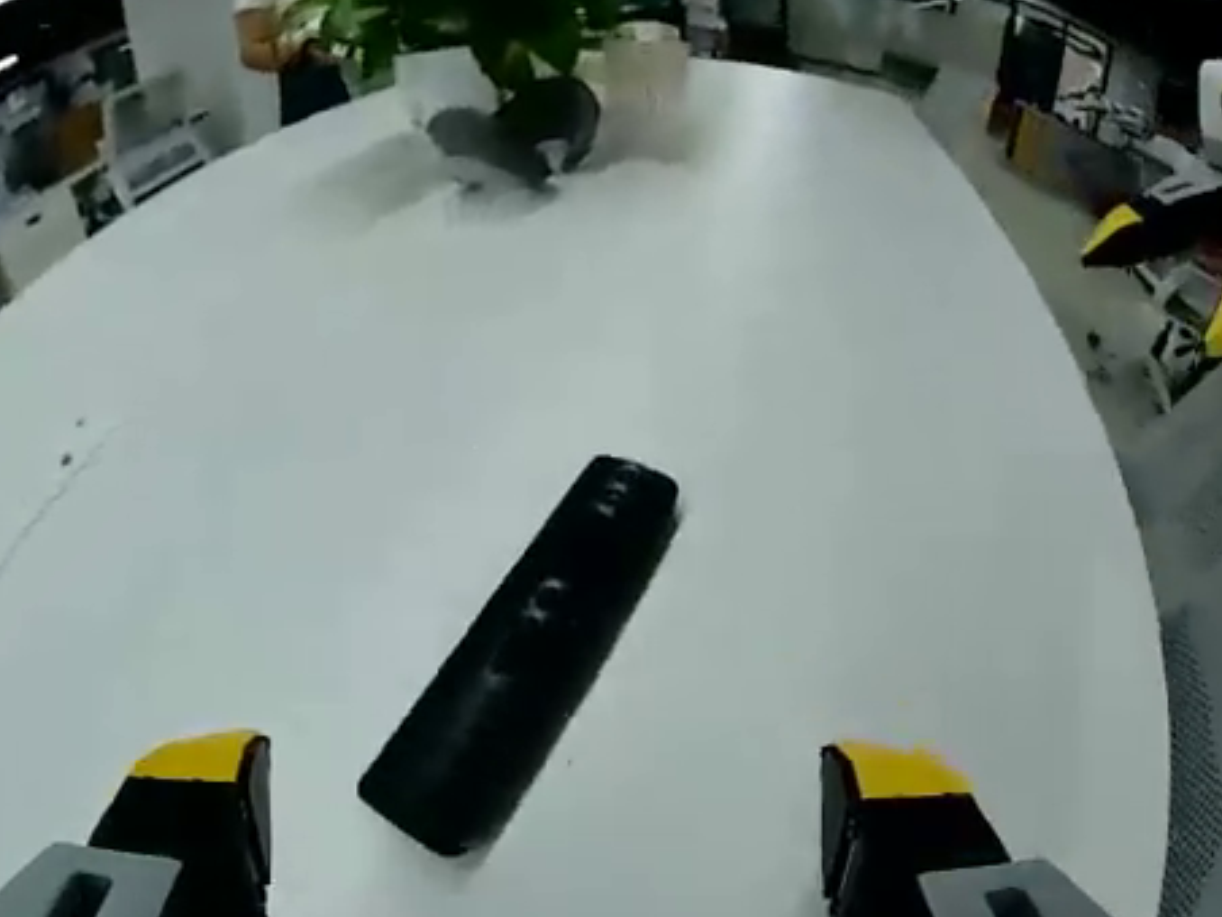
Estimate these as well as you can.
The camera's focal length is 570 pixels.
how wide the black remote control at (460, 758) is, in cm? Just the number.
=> 4.1
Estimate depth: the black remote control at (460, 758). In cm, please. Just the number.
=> 14.2
